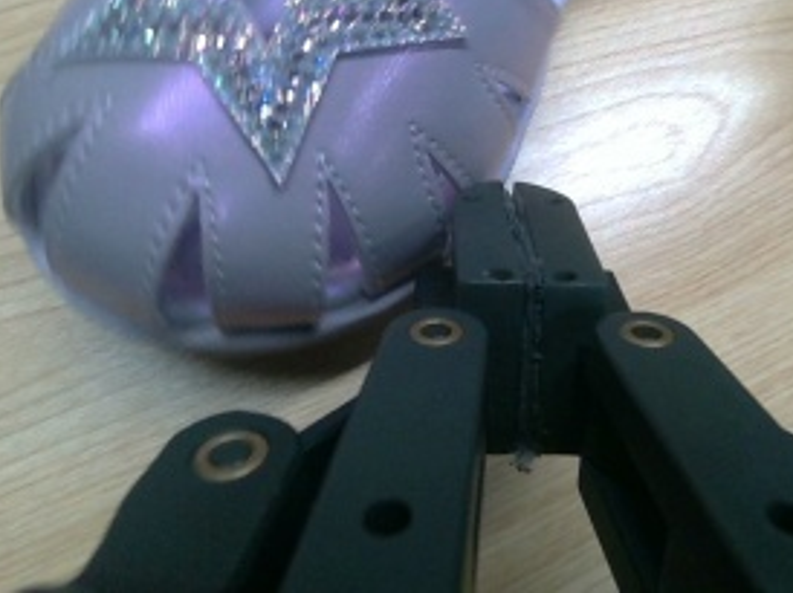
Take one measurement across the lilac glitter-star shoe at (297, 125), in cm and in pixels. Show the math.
Actual size: about 7.6 cm
Edges: (1, 125), (522, 125)
Size in the image = 522 - 1 = 521 px
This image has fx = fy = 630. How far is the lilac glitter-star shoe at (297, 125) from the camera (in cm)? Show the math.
Distance from the camera = focal length * actual size / size in the image = 630 * 7.6 / 521 = 9.2 cm
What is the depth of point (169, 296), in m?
0.087
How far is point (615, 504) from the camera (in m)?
0.075
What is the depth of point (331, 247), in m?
0.092
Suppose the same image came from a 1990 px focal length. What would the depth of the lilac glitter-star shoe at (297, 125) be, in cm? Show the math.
Distance from the camera = focal length * actual size / size in the image = 1990 * 7.6 / 521 = 29.0 cm
